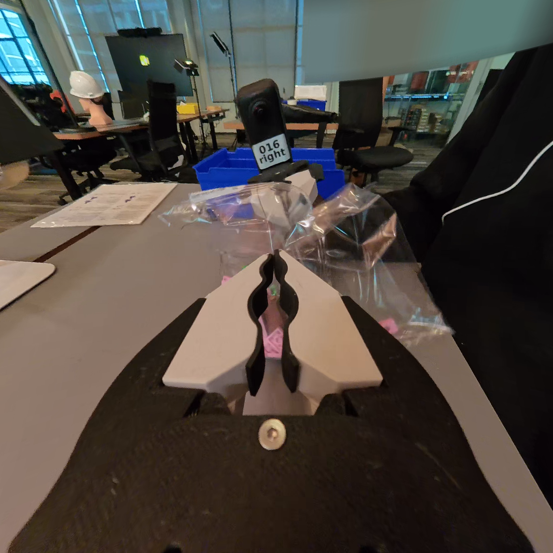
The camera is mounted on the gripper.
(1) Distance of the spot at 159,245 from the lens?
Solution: 41 centimeters
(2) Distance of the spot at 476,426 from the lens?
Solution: 18 centimeters
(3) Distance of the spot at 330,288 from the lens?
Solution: 10 centimeters
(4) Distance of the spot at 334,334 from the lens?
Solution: 8 centimeters
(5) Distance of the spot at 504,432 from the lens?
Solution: 18 centimeters
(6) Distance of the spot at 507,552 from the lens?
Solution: 4 centimeters
